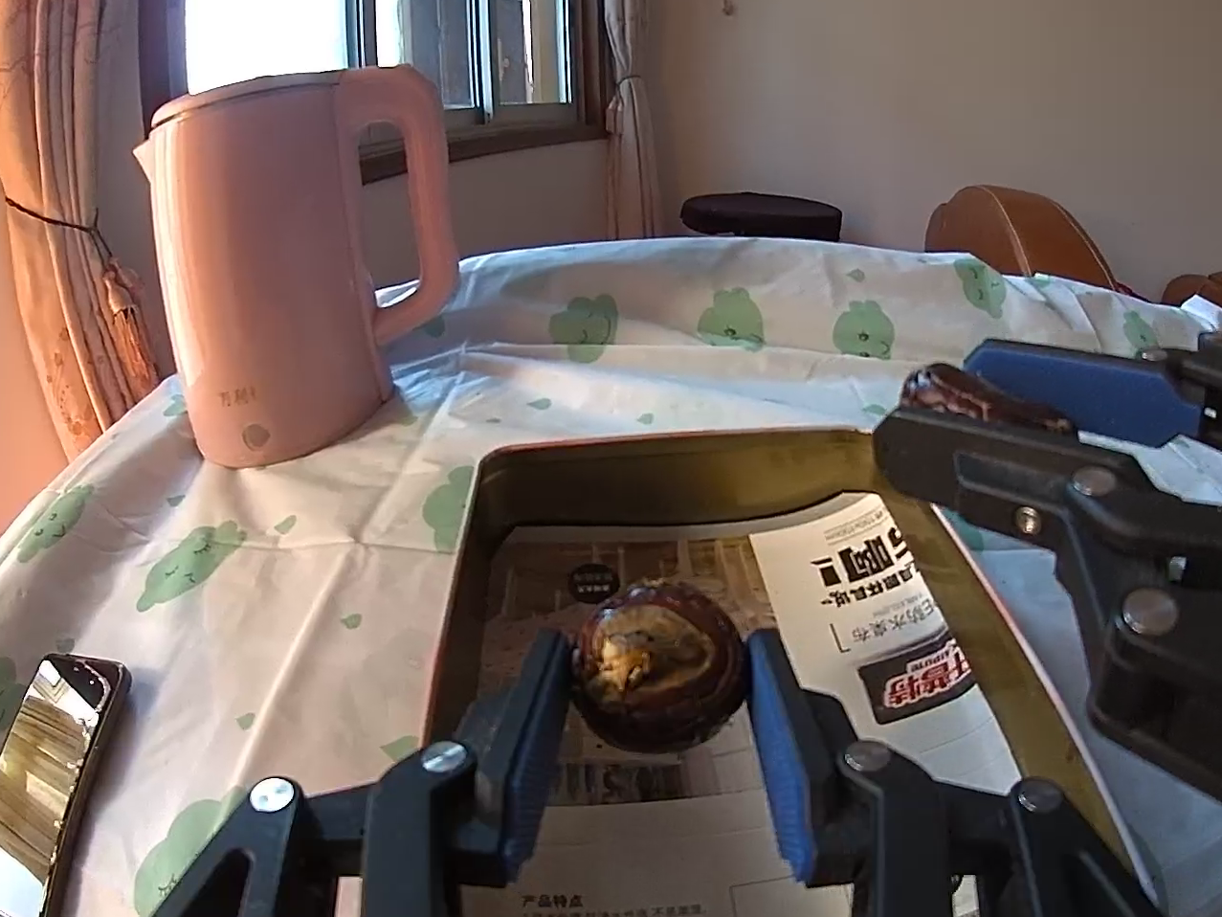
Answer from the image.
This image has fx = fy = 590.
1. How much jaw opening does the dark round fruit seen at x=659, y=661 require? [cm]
3.4
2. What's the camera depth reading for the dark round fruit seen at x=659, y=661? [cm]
10.4
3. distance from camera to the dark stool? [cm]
184.5
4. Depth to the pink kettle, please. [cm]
25.0
